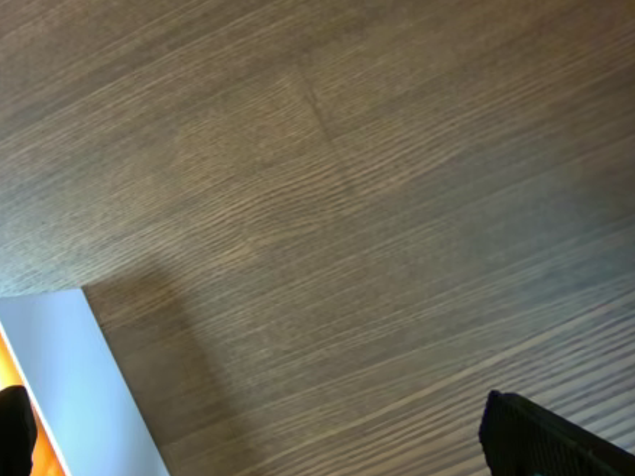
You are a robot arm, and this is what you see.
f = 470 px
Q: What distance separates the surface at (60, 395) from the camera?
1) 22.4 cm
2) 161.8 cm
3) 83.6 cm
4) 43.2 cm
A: 1)
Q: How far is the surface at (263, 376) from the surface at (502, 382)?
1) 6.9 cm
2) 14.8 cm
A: 2)
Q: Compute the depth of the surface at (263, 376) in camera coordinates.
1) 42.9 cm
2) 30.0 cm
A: 2)
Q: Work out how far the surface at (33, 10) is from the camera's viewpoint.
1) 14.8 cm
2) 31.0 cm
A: 2)
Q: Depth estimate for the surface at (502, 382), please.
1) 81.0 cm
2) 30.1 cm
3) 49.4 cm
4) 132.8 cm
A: 2)
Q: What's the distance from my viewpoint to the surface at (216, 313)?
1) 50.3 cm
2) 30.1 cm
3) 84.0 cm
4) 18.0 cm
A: 2)
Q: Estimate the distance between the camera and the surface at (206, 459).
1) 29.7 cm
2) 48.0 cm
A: 1)
